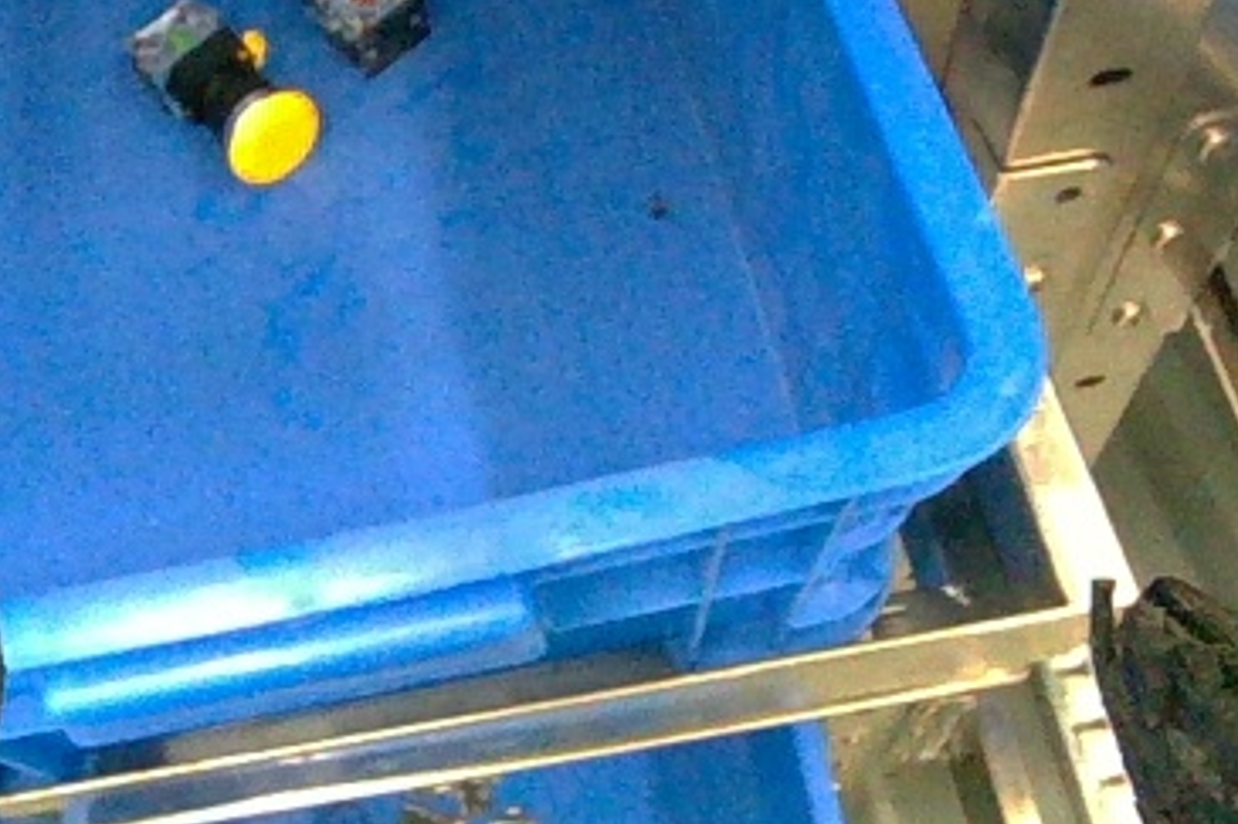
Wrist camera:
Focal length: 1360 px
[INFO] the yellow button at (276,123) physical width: 3.5 cm
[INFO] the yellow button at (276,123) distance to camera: 51.0 cm
